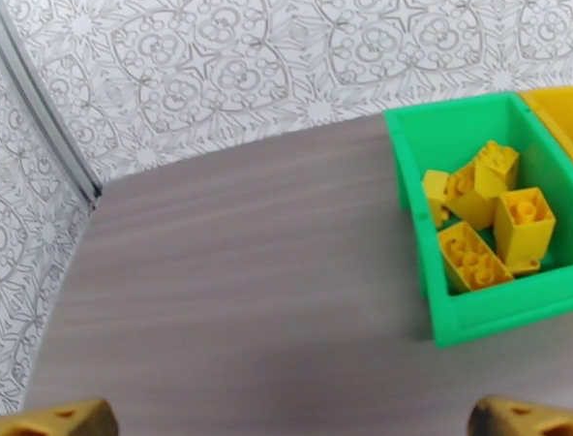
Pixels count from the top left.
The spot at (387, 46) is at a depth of 42.6 cm.
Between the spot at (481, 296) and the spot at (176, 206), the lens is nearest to the spot at (481, 296).
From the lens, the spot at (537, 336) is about 22.0 cm away.
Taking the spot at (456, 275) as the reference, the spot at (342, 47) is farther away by 17.8 cm.
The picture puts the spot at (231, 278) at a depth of 33.5 cm.
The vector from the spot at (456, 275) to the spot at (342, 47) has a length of 29.7 cm.
